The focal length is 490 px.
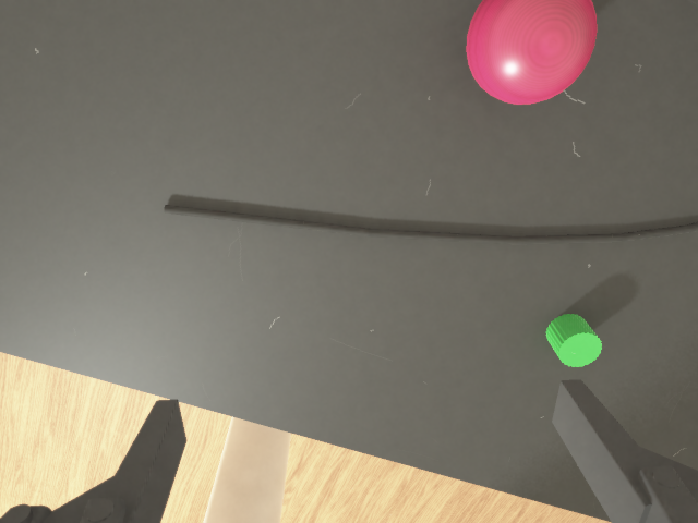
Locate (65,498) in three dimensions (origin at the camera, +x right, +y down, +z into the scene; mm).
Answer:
(-720, 604, 1239)

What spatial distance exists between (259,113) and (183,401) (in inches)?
6.09

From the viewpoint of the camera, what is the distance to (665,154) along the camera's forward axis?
197mm

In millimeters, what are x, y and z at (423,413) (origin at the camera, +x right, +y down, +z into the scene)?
(40, 81, 260)

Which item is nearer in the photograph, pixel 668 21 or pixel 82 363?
pixel 668 21

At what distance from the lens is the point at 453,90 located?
18.5cm

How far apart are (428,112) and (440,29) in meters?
0.029

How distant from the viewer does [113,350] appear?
238 millimetres

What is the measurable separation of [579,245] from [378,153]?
0.099 metres

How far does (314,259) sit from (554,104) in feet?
0.380

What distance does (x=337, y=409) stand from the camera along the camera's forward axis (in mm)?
257

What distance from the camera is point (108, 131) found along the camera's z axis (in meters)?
0.190

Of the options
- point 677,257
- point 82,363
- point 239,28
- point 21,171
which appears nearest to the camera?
point 239,28

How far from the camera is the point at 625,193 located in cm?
20.5

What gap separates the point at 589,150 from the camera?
19.6 centimetres

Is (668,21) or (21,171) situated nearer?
(668,21)

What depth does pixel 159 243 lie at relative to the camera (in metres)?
0.213
